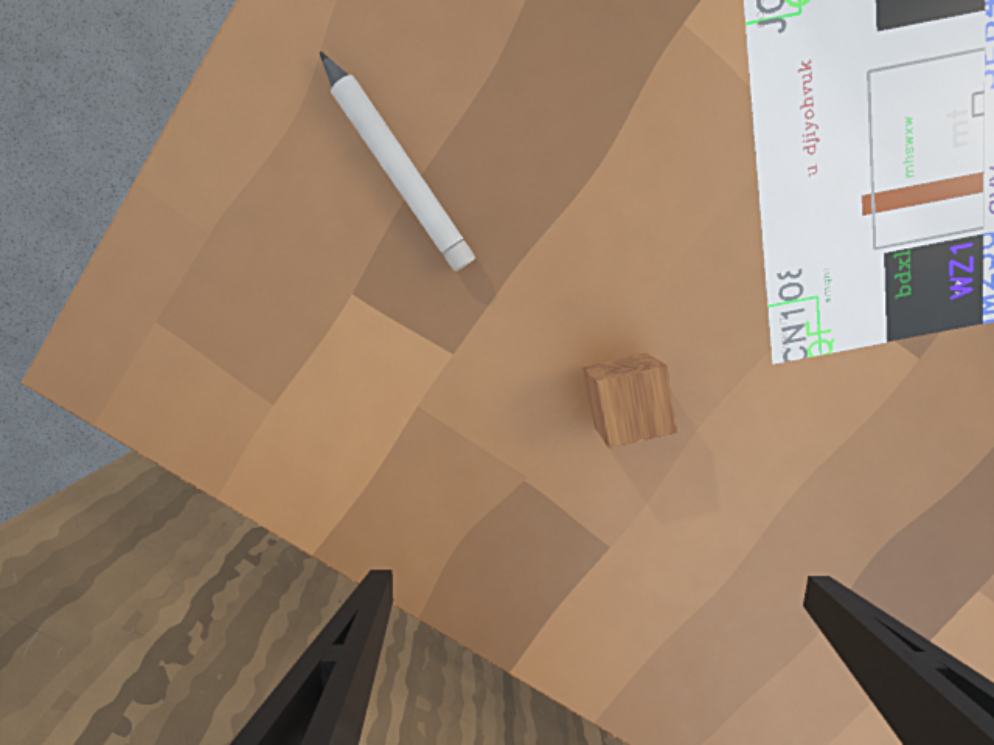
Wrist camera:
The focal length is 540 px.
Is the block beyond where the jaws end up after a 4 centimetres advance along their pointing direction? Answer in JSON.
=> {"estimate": true}
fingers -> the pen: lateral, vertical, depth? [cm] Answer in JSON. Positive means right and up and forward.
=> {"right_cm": -5.9, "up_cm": 9.7, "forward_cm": 12.5}
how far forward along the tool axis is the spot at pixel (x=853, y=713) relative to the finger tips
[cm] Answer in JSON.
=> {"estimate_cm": 13.4}
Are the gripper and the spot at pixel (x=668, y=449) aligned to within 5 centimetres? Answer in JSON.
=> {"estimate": false}
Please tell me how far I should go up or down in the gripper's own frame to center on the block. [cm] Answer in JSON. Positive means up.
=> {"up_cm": 0.8}
